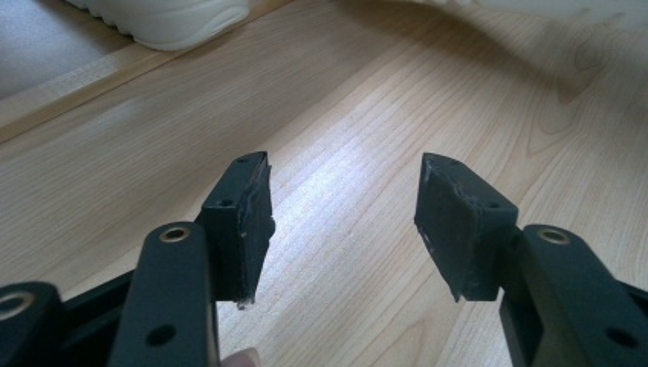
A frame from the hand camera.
depth to the point at (384, 162): 20.5 centimetres.
nearest to cam (the point at (300, 17)|the point at (78, 52)): The point at (78, 52).
the point at (300, 17) distance from the point at (384, 162): 15.8 centimetres.
the point at (223, 168) z distance from camera: 19.0 centimetres.
